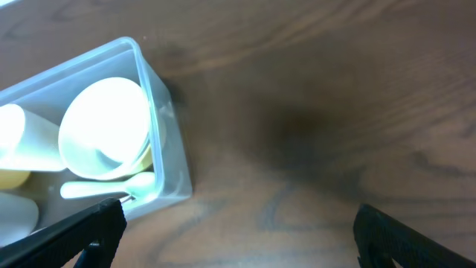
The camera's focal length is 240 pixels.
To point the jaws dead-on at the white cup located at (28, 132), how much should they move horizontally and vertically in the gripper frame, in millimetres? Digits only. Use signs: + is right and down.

[-238, 42]

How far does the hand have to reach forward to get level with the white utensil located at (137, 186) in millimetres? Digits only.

165

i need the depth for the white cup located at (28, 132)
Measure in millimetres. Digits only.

272

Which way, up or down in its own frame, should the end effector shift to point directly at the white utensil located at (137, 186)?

down

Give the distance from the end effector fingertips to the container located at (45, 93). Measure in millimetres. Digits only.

308

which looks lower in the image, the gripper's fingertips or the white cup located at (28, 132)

the gripper's fingertips

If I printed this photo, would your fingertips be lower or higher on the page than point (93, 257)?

higher

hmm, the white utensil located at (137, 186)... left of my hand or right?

left

